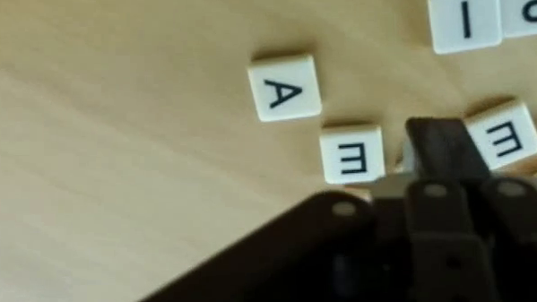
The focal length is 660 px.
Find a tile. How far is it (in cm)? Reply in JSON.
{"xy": [285, 89], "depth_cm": 18.9}
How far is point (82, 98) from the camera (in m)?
0.196
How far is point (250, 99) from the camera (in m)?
0.195
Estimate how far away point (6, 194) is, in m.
0.214
